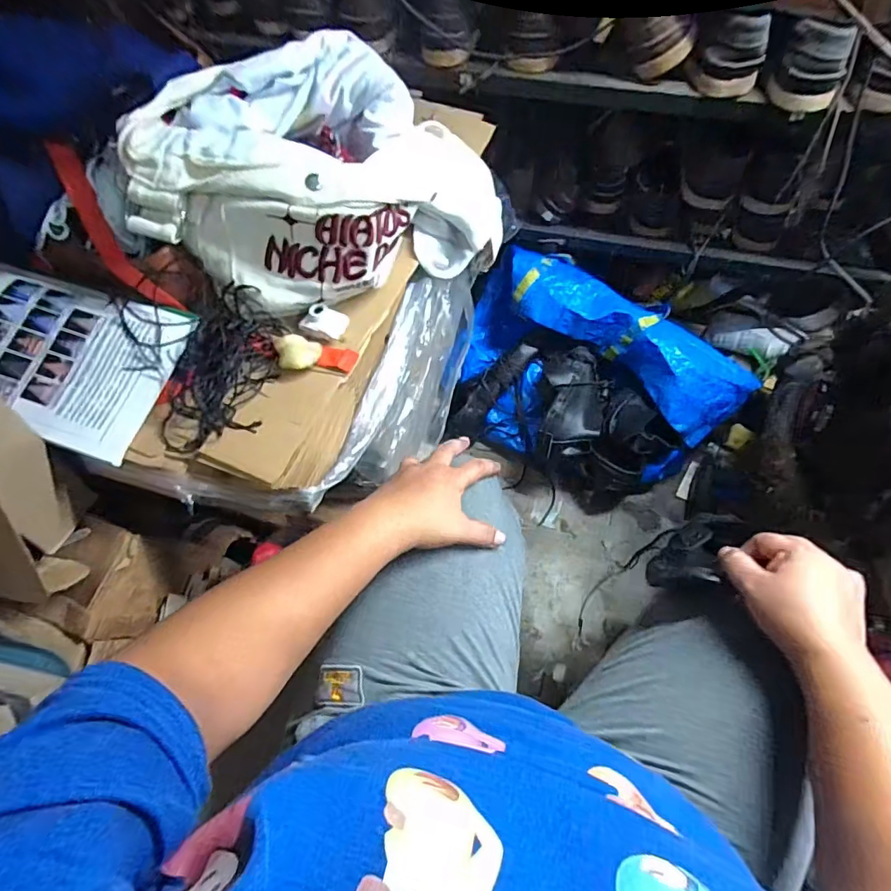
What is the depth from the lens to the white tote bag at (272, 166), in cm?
47.9
